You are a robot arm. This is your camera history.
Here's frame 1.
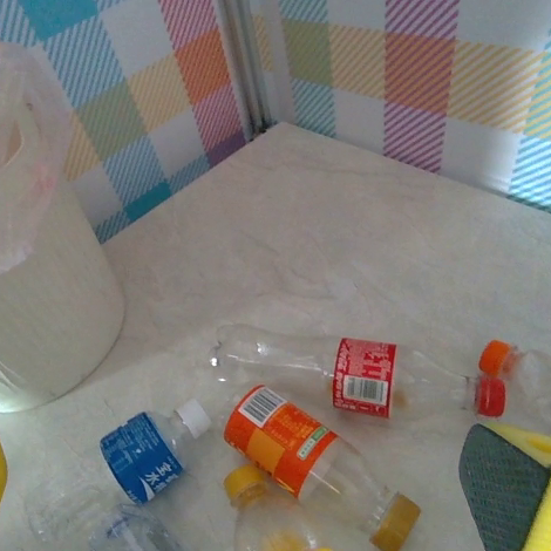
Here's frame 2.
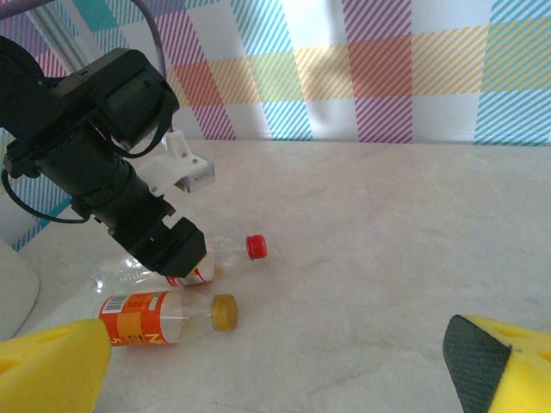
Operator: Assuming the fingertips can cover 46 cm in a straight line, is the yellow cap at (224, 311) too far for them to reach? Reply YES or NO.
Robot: NO
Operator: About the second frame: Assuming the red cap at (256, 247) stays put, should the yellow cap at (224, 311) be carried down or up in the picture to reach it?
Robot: up
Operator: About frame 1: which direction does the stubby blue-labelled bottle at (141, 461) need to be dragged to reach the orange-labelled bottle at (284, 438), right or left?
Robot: right
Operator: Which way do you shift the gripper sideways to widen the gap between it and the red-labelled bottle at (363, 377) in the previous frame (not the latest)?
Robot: left
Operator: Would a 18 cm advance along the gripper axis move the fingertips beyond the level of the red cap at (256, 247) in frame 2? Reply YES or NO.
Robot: NO
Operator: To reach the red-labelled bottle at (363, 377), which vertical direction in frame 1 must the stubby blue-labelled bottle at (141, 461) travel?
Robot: up
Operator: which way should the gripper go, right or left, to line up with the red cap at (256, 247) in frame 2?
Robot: left
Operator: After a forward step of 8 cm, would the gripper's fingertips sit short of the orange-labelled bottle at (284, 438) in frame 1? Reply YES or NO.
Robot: YES
